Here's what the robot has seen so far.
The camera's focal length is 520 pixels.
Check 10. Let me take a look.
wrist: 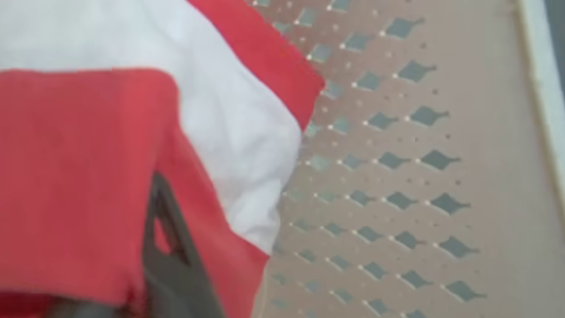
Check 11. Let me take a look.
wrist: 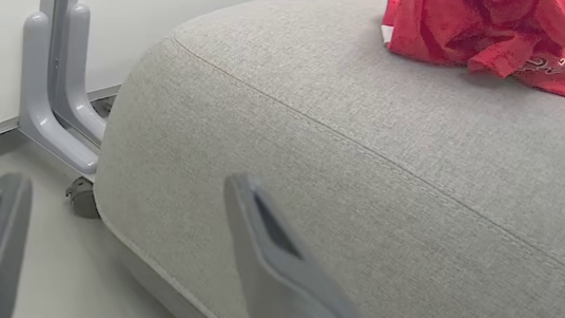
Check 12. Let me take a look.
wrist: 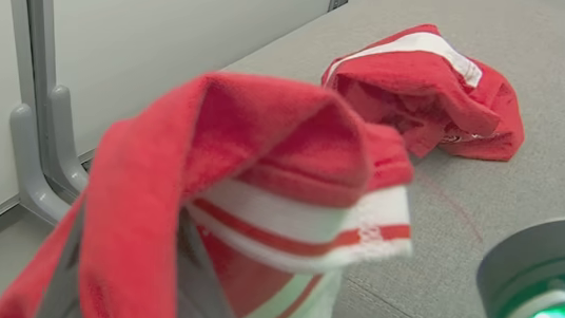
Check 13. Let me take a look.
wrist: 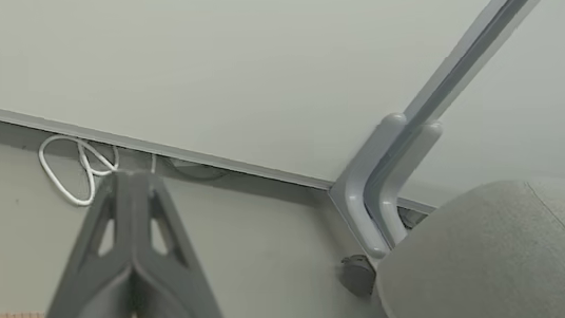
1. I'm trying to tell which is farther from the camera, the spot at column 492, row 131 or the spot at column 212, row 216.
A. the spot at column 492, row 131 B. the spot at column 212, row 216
A. the spot at column 492, row 131
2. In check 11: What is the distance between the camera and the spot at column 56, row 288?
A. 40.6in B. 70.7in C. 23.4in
C. 23.4in
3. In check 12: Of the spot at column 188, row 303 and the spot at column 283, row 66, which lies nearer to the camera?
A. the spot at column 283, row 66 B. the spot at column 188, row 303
B. the spot at column 188, row 303
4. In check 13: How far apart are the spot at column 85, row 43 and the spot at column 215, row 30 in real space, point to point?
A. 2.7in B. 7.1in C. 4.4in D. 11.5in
B. 7.1in
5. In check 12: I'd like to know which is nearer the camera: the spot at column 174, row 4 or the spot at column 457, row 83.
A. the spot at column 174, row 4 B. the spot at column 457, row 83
B. the spot at column 457, row 83
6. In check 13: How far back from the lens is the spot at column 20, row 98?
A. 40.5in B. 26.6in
B. 26.6in
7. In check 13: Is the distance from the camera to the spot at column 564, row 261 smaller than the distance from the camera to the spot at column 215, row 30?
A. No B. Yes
B. Yes
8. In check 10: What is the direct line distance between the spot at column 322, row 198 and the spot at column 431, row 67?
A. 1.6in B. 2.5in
B. 2.5in
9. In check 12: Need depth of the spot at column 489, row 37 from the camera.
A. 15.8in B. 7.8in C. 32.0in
C. 32.0in
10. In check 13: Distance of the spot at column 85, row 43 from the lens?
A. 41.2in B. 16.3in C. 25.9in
C. 25.9in
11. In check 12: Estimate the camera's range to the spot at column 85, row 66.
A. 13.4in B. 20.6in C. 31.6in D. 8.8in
C. 31.6in
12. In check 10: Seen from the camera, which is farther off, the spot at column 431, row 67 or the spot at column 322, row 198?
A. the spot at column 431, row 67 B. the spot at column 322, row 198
B. the spot at column 322, row 198
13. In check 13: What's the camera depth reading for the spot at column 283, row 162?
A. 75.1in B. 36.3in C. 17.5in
B. 36.3in
